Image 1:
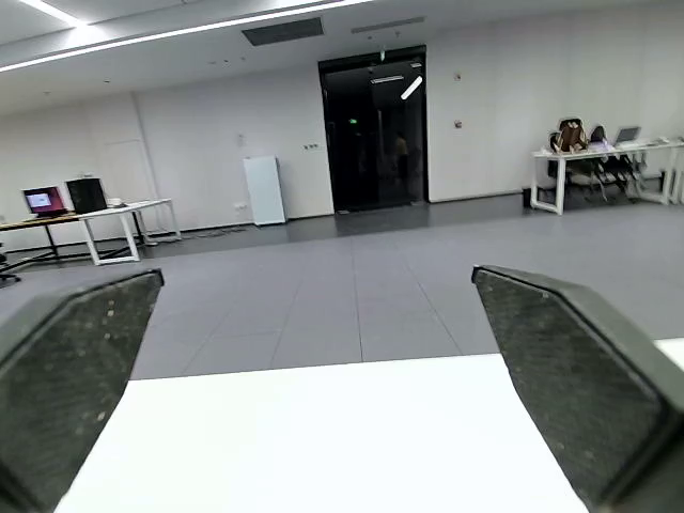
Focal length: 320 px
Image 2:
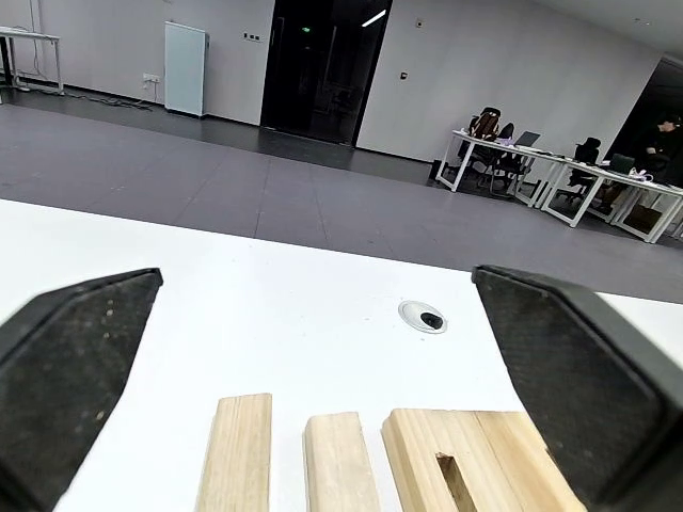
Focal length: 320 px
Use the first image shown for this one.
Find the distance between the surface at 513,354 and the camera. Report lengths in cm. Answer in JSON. {"result_cm": 8.0}
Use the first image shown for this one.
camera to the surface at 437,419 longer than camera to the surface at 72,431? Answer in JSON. {"result": true}
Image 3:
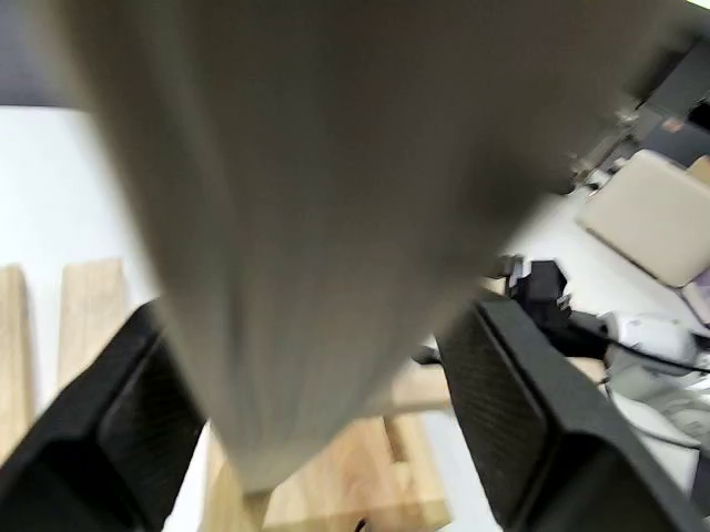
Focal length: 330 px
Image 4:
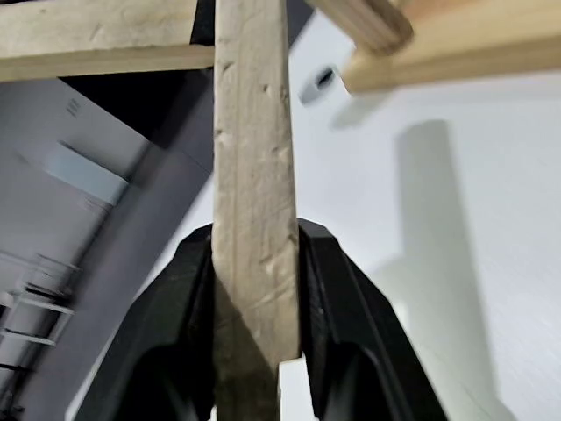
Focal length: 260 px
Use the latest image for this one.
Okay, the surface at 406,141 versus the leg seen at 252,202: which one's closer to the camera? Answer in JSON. {"result": "leg seen at 252,202"}
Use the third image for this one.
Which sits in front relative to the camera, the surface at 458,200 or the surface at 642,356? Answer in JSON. {"result": "surface at 458,200"}
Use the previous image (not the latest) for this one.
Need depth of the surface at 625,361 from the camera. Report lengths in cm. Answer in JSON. {"result_cm": 27.6}
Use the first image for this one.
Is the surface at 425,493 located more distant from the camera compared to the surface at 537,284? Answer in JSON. {"result": true}
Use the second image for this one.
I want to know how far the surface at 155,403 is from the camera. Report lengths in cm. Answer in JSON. {"result_cm": 23.4}
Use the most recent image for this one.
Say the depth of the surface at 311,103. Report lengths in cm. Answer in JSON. {"result_cm": 41.9}
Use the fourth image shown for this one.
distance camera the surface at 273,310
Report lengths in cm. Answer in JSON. {"result_cm": 6.5}
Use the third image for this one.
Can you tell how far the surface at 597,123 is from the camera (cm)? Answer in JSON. {"result_cm": 4.4}
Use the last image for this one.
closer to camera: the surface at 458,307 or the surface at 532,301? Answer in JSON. {"result": "surface at 532,301"}
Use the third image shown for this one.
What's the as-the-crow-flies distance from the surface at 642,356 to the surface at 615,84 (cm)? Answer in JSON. {"result_cm": 31.3}
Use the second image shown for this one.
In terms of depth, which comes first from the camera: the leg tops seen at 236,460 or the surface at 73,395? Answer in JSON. {"result": "surface at 73,395"}
